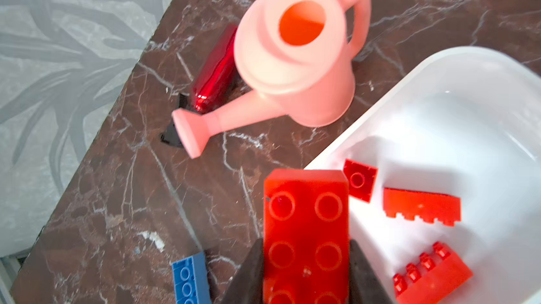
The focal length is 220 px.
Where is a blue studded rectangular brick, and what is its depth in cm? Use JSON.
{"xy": [192, 299], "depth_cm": 25.9}
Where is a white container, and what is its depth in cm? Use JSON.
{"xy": [472, 132], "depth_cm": 22.3}
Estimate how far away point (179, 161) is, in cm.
32.7
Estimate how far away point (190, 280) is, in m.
0.265
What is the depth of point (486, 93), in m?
0.203
